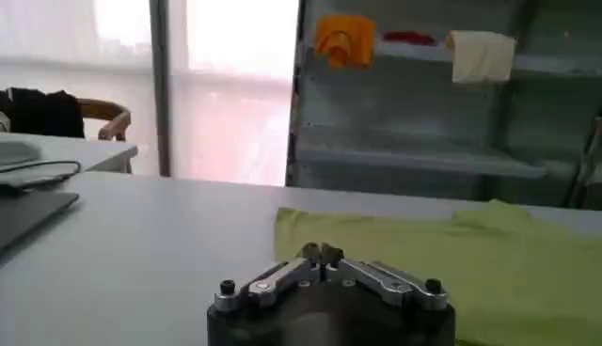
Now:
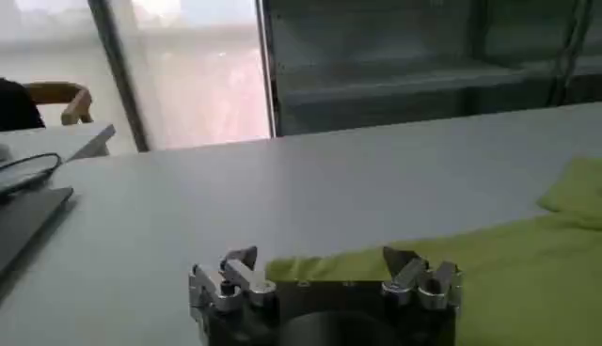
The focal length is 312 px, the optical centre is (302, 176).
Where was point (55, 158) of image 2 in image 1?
[75, 166]
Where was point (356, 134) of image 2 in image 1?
[353, 197]
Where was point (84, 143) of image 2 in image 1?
[106, 157]
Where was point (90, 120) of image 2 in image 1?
[123, 139]
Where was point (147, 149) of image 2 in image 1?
[168, 175]
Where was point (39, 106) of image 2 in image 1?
[84, 120]
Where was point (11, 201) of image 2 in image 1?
[22, 196]
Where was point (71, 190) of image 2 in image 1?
[76, 196]
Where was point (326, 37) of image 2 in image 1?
[354, 104]
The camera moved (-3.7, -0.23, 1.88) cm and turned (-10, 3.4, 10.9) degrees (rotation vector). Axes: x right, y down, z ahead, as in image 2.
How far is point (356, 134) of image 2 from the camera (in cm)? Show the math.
Same point in image 1: (353, 197)
Lens distortion: small
With the camera's turn undone = (353, 197) rotated by (10, -3.4, -10.9) degrees = (332, 134)
Parallax in x = 332 − 356 = -24 px
Pixels from centre = 332 − 302 = 30 px
Depth = (focal length × move right − pixels from centre × move ahead) ÷ parallax = (312 × (-3.7) − 30 × 1.88) ÷ (-24) = (-1154.4 − 56.4) ÷ (-24) = -1210.8 ÷ (-24) = 50.4 cm
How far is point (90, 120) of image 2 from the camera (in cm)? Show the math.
Same point in image 1: (123, 139)
Lens distortion: small
With the camera's turn undone = (123, 139) rotated by (10, -3.4, -10.9) degrees = (83, 119)
Parallax in x = 83 − 90 = -7 px, too small to triangulate
Depth ≈ 122.5 cm
